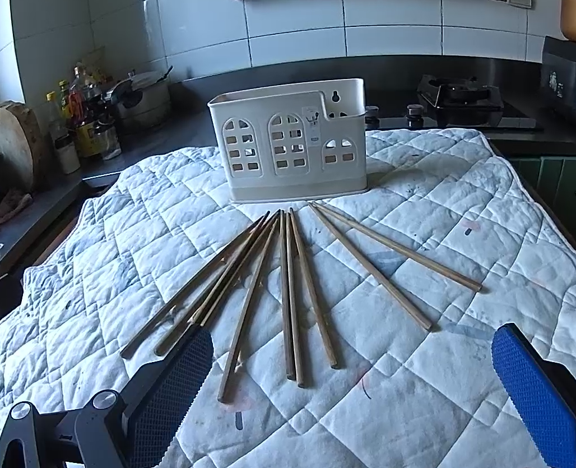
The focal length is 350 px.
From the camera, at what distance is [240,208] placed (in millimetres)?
468

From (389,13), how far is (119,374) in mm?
1162

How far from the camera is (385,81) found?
103.5 cm

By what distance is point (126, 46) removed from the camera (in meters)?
1.093

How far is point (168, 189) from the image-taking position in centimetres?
57.1

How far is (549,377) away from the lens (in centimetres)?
6.2

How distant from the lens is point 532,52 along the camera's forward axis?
2.865ft

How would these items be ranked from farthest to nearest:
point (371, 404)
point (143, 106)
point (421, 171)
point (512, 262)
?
point (143, 106)
point (421, 171)
point (512, 262)
point (371, 404)

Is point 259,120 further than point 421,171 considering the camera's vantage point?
No

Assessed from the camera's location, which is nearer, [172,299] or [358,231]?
[172,299]

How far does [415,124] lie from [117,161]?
0.777m

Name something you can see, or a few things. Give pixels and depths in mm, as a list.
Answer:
- holder (288, 141): 414 mm

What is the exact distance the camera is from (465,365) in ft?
0.704

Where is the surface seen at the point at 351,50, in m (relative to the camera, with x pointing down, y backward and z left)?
(-0.612, -1.022, -0.189)

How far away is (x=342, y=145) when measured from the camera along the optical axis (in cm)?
41.4

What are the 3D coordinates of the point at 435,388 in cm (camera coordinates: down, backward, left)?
(11.0, -20.8, -9.9)

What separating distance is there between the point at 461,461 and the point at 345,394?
9.4 centimetres

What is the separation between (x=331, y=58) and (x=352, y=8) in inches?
7.42
